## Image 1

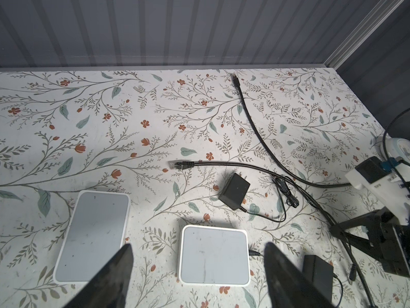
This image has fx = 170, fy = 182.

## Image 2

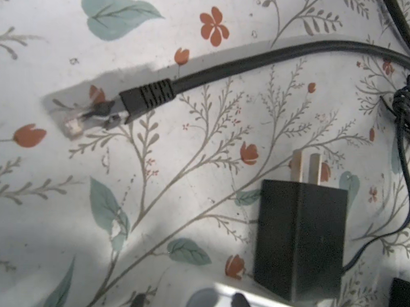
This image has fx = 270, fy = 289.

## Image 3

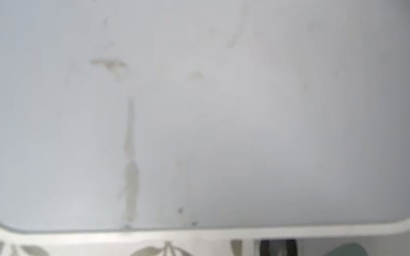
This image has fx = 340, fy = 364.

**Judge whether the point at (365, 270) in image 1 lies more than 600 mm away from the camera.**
No.

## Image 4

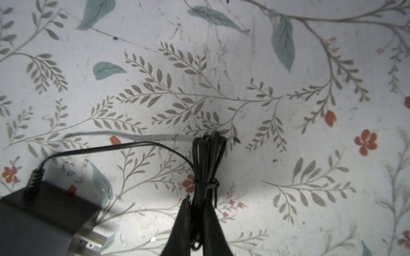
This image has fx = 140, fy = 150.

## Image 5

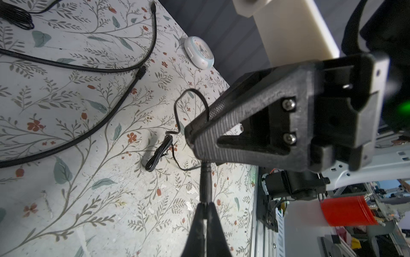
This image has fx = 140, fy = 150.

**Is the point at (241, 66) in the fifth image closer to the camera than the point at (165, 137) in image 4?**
No.

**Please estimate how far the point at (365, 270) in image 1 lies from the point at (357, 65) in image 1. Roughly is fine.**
Approximately 631 mm.

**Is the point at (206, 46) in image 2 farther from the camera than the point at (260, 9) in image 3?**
Yes.

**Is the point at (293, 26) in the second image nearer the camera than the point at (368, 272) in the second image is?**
Yes.

